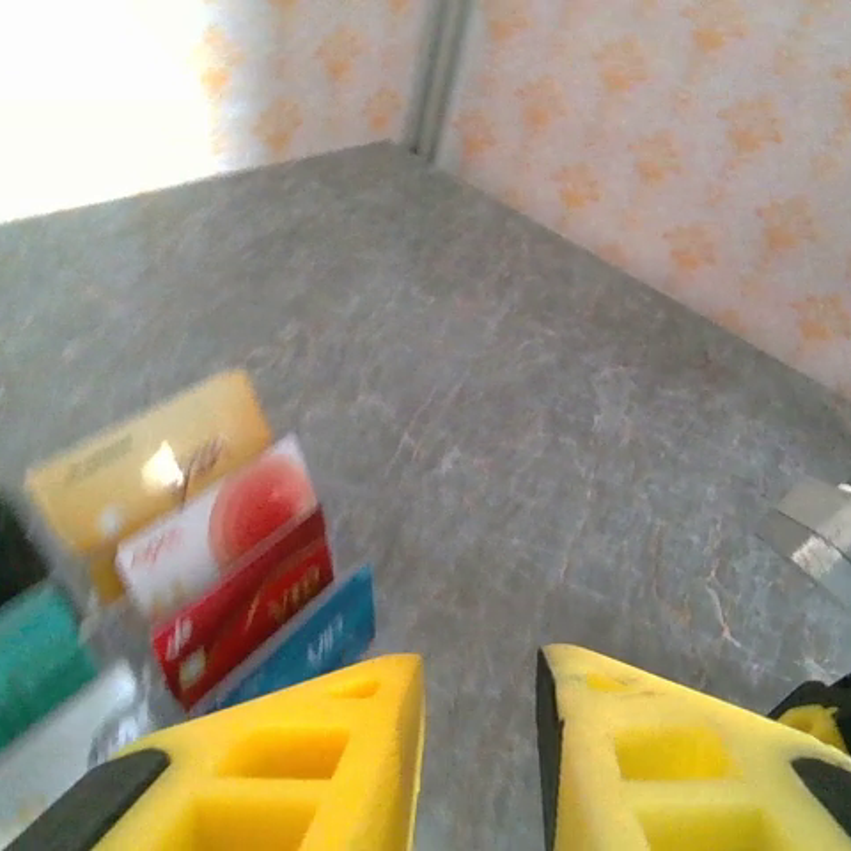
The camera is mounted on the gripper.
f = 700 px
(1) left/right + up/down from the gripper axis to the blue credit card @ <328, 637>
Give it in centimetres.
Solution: 6.1 cm to the left / 13.7 cm down
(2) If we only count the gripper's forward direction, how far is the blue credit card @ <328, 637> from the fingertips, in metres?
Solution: 0.157 m
